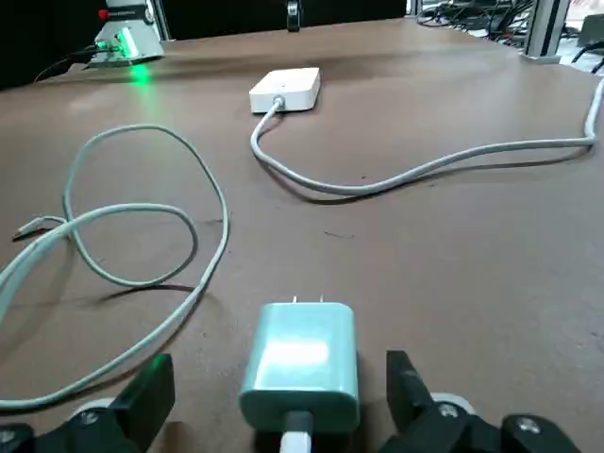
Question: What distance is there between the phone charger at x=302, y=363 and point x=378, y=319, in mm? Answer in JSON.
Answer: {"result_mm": 62}

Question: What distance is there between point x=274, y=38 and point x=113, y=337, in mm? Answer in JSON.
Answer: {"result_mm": 1407}

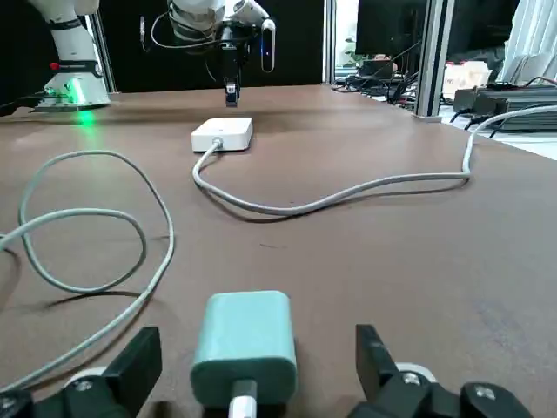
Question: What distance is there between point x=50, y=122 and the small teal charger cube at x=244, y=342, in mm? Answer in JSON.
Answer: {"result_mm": 995}

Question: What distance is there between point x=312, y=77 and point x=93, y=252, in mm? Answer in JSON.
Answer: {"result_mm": 1690}

